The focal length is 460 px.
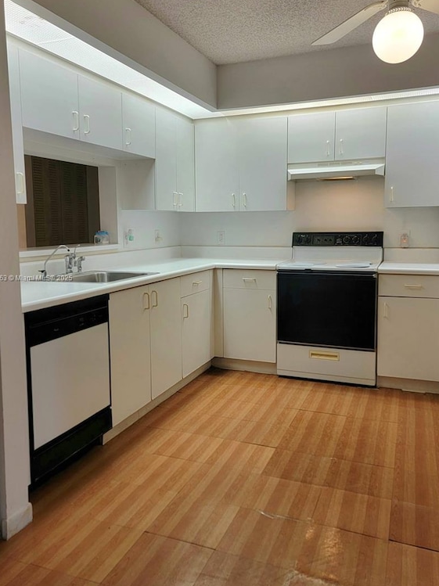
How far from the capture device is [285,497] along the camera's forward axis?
2.22 m

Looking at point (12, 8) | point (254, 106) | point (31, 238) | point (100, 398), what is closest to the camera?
point (12, 8)

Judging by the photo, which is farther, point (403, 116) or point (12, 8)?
point (403, 116)

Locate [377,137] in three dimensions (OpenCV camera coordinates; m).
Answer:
(1.30, -1.28, 3.73)

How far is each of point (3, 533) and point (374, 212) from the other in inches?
140

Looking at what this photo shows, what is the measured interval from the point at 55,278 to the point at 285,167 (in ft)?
7.22

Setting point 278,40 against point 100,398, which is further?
point 278,40

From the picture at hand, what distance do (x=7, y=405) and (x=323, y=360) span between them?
252cm

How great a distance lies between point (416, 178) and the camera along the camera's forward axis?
3652 millimetres

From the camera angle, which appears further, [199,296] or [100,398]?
[199,296]

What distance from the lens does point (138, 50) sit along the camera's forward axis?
2.61 meters

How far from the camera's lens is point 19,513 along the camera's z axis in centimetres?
199

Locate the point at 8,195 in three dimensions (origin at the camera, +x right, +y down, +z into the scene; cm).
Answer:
(-85, -39, 184)

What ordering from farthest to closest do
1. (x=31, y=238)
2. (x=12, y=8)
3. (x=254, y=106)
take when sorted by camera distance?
1. (x=254, y=106)
2. (x=31, y=238)
3. (x=12, y=8)

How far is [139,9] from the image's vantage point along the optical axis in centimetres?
257

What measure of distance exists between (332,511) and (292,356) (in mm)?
1793

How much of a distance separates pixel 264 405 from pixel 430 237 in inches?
80.3

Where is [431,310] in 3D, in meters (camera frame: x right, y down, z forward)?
(1.56, 0.13, 3.39)

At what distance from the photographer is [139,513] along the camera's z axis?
6.92 ft

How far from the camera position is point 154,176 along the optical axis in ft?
12.2

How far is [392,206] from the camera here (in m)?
3.75

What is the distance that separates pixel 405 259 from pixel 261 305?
1.32 meters

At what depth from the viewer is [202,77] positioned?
3386 mm
